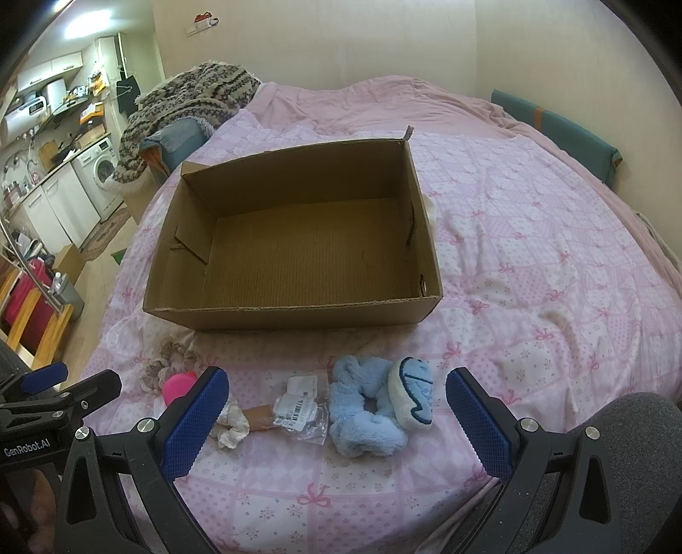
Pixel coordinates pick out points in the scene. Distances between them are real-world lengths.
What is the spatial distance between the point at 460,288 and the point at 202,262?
1.135 feet

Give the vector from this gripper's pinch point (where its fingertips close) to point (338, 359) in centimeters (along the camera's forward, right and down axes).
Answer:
(12.2, -0.2, 2.6)

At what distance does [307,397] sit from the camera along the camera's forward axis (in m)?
0.211

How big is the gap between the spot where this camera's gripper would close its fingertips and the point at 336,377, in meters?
0.098

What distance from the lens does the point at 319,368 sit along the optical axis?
0.248m

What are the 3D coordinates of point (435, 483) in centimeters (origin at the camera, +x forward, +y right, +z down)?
(15.1, 7.3, 14.2)

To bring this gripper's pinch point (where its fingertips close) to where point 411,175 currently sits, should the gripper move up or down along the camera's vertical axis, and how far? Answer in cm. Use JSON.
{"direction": "up", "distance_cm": 15.4}

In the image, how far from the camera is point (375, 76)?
1.205 metres

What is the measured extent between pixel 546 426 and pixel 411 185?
267 millimetres

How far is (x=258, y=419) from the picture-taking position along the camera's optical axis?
0.214m

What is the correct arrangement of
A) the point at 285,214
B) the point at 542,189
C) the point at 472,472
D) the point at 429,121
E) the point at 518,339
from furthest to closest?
the point at 429,121, the point at 542,189, the point at 285,214, the point at 518,339, the point at 472,472

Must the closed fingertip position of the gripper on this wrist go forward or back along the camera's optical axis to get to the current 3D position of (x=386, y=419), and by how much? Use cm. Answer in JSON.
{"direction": "forward", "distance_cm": 4.1}

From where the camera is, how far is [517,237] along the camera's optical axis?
0.351 metres

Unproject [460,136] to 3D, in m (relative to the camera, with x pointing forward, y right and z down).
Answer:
(0.764, 0.451, -0.589)

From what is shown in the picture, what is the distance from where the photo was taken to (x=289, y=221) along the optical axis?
1.117 feet

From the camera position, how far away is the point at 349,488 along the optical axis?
0.157m

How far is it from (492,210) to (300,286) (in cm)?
37.3

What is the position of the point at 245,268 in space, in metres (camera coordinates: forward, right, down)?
(0.325, -0.121, -0.035)

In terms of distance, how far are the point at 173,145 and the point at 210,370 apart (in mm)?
657

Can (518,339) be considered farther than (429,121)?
No

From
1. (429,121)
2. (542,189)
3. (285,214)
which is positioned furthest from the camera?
(429,121)

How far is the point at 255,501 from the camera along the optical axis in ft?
0.495

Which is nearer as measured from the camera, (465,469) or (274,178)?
(465,469)

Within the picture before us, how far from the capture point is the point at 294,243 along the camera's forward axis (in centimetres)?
32.9

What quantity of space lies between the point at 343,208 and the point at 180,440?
0.324 m

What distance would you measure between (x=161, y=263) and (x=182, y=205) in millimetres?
85

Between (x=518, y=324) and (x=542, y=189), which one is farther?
(x=542, y=189)
